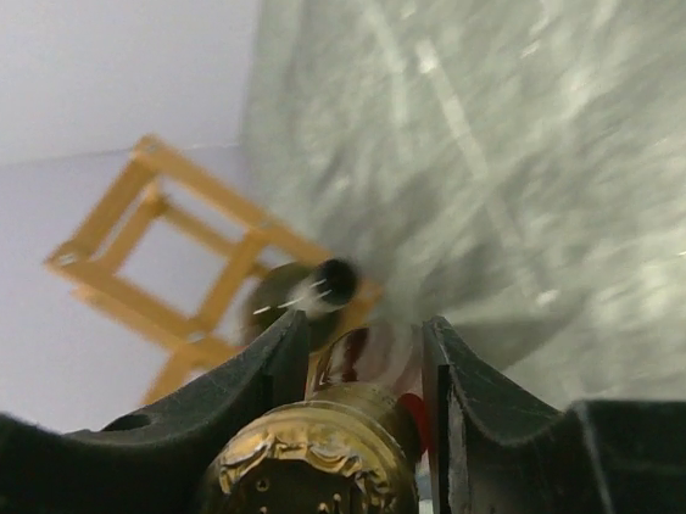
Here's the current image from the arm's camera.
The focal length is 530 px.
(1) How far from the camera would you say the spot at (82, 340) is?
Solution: Roughly 71.6cm from the viewpoint.
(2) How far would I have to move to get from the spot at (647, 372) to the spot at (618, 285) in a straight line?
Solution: It's about 3.9cm.
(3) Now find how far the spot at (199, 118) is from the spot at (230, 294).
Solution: That's roughly 45.7cm.
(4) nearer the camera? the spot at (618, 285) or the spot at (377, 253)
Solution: The spot at (618, 285), I think.
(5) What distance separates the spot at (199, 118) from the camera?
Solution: The camera is 79.9cm from the spot at (199, 118).
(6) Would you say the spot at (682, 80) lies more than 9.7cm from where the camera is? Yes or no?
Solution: Yes.
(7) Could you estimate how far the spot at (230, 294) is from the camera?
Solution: Its depth is about 42.5cm.
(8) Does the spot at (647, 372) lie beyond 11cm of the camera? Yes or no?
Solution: Yes.
